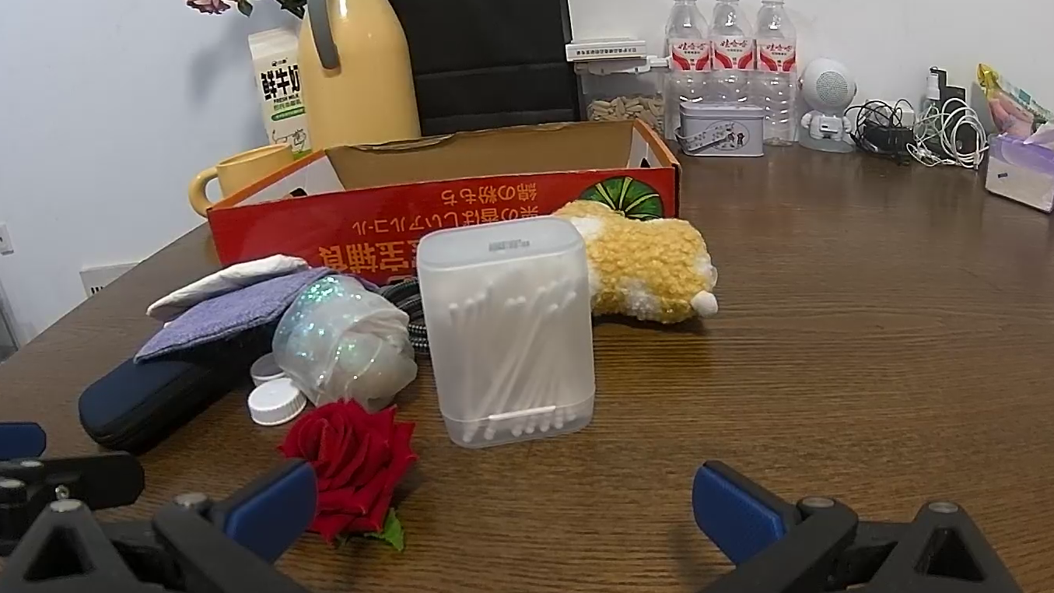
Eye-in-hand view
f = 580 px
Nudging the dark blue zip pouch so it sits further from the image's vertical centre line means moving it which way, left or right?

Left.

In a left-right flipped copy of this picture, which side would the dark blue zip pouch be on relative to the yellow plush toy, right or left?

Right.

